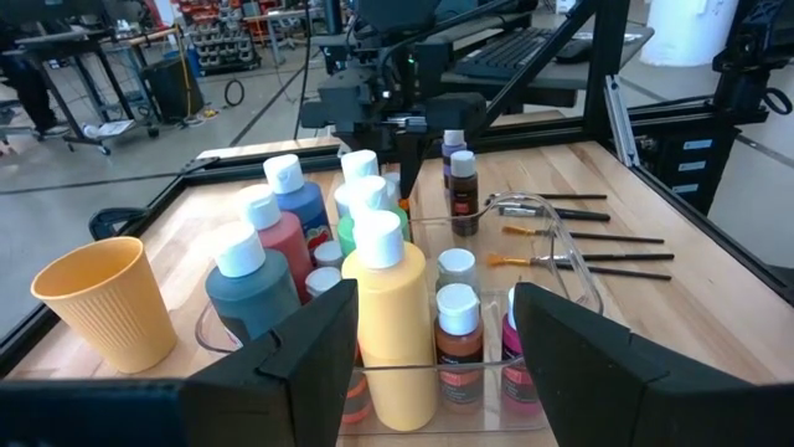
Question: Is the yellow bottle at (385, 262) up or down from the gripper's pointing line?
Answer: down

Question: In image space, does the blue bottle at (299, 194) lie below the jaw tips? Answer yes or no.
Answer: no

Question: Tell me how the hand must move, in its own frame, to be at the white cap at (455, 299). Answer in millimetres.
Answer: 25 millimetres right, 75 millimetres down and 128 millimetres forward

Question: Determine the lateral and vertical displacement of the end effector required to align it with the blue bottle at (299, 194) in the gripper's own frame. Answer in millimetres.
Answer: 90 millimetres left and 28 millimetres down

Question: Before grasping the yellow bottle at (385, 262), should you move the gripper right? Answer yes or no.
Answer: no

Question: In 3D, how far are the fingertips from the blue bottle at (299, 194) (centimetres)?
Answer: approx. 23.0 centimetres

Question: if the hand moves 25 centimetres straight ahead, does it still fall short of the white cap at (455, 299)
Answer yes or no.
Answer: no

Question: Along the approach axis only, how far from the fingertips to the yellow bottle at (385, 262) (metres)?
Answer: approx. 0.105 metres

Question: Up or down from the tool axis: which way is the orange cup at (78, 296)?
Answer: down

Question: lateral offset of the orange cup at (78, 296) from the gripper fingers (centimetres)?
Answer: 25.6 centimetres left

